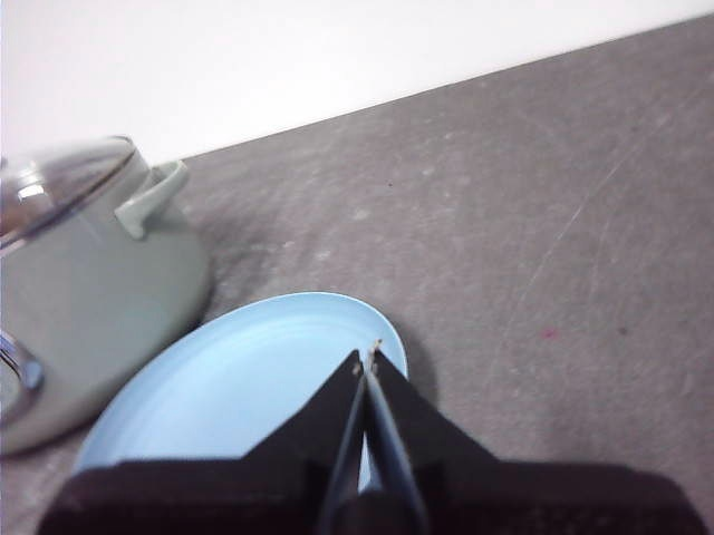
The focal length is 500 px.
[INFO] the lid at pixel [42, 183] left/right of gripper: left
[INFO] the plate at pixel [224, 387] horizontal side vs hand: left
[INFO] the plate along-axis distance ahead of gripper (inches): 6.4
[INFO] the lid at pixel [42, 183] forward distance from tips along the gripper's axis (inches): 12.5
